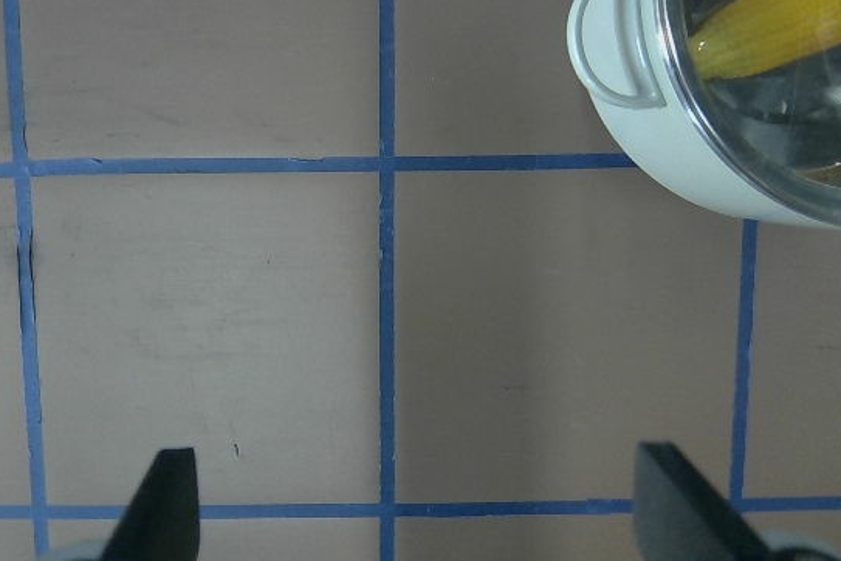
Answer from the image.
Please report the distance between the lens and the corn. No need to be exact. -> 0.37 m
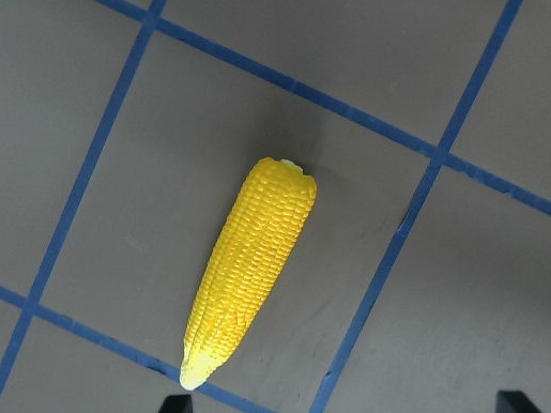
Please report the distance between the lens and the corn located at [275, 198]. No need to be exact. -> 0.33 m
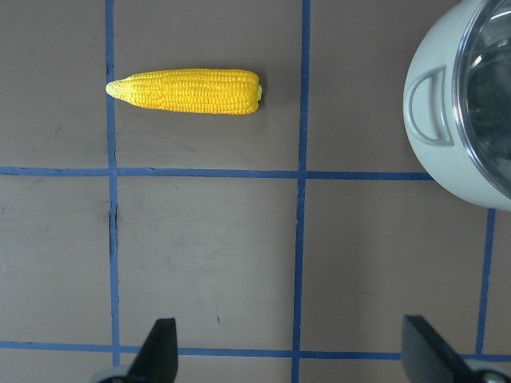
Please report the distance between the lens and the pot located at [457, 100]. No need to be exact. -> 0.32 m
